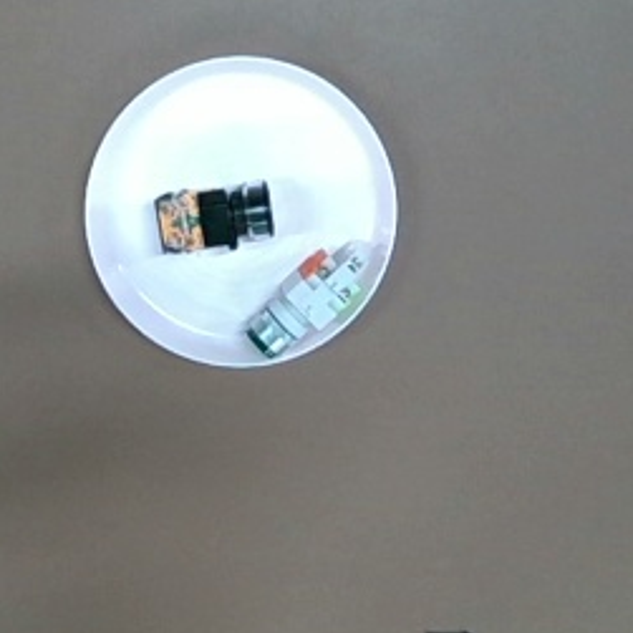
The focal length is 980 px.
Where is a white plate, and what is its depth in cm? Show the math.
Position in the image: (230, 119)
Edge pixels: (87, 211), (397, 211)
Size in pixels = 397 - 87 = 310 px
Physical size ~ 18.5 cm
Distance from the camera = focal length * physical size / size in pixels = 980 * 18.5 / 310 = 58.5 cm
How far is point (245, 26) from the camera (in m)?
0.57
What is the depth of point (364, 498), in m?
0.63
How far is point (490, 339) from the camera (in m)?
0.61
